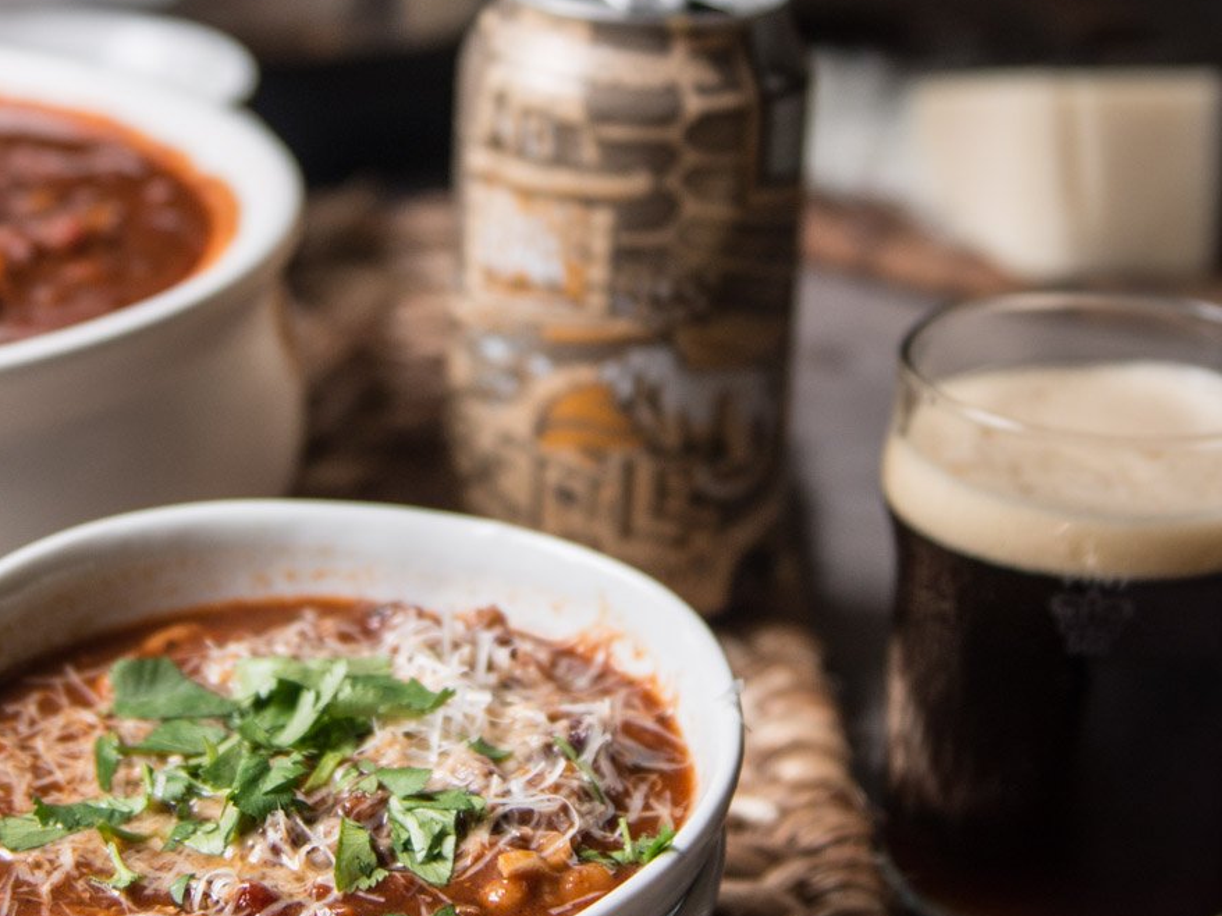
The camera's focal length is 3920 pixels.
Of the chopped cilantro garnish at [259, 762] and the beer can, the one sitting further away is the beer can.
